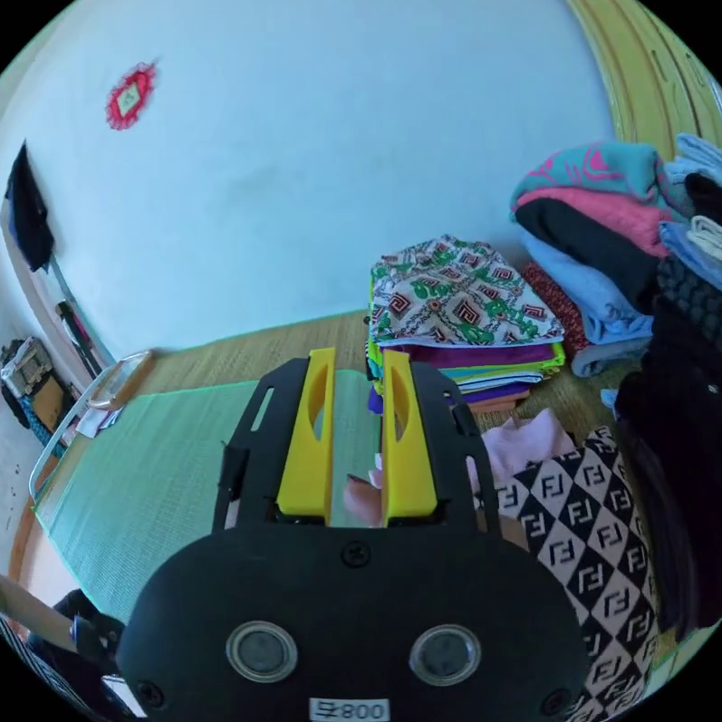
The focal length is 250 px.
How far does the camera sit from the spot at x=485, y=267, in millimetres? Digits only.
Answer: 581
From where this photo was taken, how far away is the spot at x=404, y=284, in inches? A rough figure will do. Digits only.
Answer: 20
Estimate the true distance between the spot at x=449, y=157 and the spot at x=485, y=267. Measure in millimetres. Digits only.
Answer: 450
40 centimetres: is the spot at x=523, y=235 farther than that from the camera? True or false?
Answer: True
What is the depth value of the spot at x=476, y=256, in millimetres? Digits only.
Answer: 622
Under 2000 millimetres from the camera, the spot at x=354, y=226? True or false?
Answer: True
